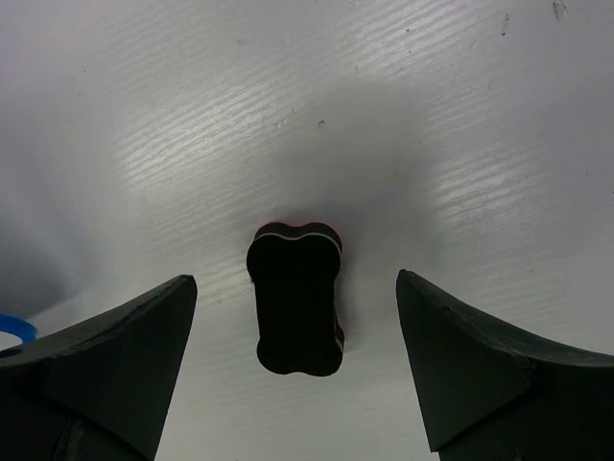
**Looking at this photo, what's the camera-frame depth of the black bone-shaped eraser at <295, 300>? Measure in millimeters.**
~166 mm

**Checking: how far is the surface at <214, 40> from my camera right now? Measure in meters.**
~0.149 m

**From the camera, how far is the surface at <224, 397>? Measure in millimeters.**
~210 mm

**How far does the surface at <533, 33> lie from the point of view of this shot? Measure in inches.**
~5.3 in

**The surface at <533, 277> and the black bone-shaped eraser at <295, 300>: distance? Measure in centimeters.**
~10.6 cm

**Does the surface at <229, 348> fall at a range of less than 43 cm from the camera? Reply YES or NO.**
YES

